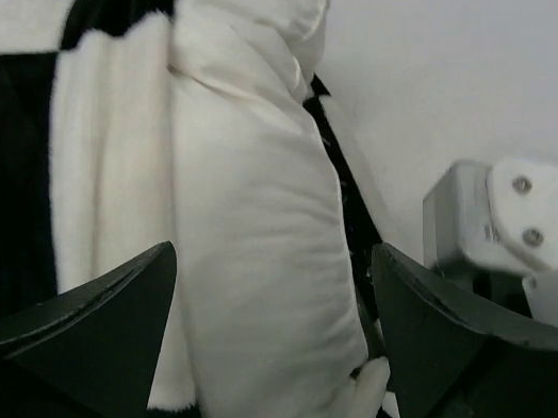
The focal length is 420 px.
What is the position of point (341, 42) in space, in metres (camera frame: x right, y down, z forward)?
(0.068, -0.182, 0.447)

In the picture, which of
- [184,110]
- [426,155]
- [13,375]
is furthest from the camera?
[426,155]

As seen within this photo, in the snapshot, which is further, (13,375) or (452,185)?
(452,185)

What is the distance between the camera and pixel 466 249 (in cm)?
11.4

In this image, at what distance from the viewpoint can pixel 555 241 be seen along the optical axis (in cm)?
11.4

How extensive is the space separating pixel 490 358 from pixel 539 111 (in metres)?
0.454

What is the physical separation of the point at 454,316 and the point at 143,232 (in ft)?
0.530

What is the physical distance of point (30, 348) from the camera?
0.225 ft

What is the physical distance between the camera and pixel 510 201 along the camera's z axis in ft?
0.395

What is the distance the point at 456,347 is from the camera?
77mm

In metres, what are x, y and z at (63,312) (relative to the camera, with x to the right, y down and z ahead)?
(-0.044, 0.021, 0.087)

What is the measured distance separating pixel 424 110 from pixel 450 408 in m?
0.390

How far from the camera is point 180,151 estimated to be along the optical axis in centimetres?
21.8

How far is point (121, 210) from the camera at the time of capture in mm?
212

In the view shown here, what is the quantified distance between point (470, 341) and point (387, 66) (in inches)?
16.38

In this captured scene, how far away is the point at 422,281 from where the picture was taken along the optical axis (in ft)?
0.340

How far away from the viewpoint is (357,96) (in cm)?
42.7

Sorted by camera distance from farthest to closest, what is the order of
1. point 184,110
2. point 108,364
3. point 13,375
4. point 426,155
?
point 426,155 > point 184,110 > point 108,364 > point 13,375

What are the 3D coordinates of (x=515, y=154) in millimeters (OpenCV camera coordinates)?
(238, -55, 411)

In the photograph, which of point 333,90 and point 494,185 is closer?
point 494,185

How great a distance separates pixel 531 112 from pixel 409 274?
41.0cm

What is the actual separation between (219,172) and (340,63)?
0.279m

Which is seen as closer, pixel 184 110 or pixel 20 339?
pixel 20 339
